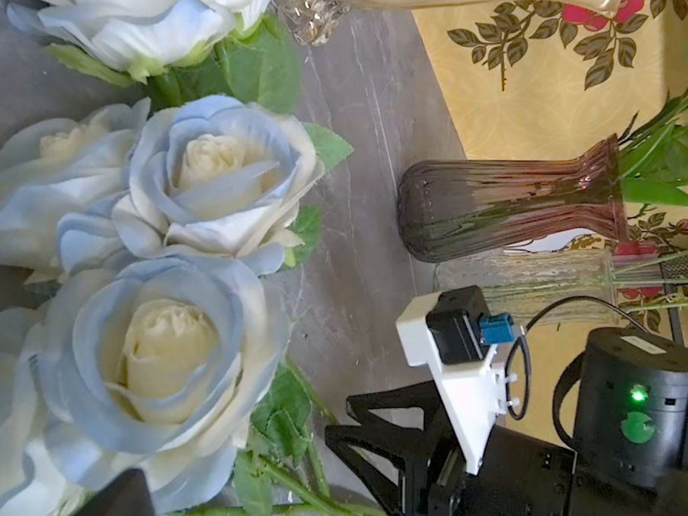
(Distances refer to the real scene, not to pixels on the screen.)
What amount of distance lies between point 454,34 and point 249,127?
22.07 inches

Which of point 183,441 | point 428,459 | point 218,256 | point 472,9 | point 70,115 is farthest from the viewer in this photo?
point 472,9

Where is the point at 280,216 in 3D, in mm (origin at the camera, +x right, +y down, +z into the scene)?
(-21, -14, 183)

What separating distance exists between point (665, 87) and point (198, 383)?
2.392 ft

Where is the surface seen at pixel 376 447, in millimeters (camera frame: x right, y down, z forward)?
(24, 113, 345)

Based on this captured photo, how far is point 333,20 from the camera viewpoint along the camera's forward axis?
392 millimetres

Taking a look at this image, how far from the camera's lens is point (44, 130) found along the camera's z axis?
0.203 metres

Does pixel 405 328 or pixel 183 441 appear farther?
pixel 405 328

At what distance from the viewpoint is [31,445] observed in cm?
15.1

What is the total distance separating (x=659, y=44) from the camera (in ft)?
1.954

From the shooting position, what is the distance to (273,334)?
0.166m

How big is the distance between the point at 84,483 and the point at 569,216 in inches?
16.63

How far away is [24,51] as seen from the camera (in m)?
0.213

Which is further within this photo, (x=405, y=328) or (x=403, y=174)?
(x=403, y=174)

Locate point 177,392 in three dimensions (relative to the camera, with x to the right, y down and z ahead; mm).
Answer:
(-45, 34, 151)

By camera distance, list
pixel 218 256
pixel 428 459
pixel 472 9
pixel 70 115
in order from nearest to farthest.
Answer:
pixel 218 256
pixel 70 115
pixel 428 459
pixel 472 9

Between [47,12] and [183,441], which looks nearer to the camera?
[183,441]

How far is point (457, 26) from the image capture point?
647 mm

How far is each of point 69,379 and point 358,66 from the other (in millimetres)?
393

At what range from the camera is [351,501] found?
0.411 meters

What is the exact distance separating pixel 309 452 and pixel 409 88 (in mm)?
394

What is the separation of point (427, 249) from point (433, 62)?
0.302 m

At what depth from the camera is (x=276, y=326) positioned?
16.7 centimetres
